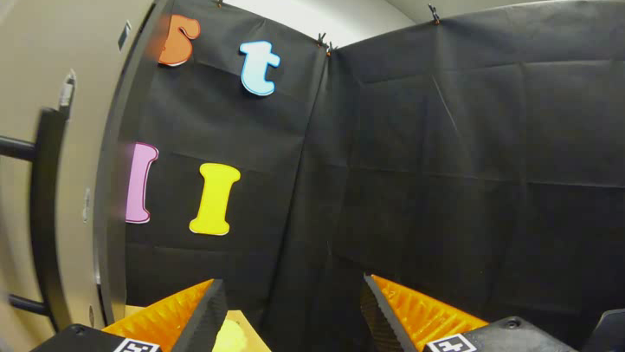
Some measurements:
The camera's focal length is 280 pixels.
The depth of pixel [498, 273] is 58.4 centimeters.
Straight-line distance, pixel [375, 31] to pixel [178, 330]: 214.6 centimeters.
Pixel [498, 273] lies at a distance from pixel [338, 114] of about 92.3 centimeters.
